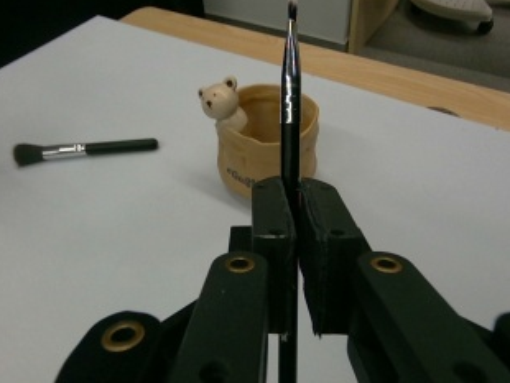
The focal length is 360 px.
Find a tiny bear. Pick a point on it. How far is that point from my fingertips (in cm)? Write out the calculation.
Where the fingertips would meet: at (287, 206), depth ~ 11.2 cm
Tiny bear: at (222, 107), depth ~ 24.7 cm
Forward = object depth - fingertip depth = 24.7 - 11.2 = 13.5 cm
Right of the fingertips ~ -3.4 cm
Down from the fingertips ~ -6.0 cm
Straight-line distance = sqrt(forward**2 + right**2 + down**2) = sqrt(13.5**2 + (-3.4)**2 + (-6.0)**2) = 15.2 cm
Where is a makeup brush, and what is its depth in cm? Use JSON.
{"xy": [30, 155], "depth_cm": 35.8}
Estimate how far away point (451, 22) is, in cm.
171.9
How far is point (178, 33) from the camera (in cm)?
56.9
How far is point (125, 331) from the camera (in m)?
0.06
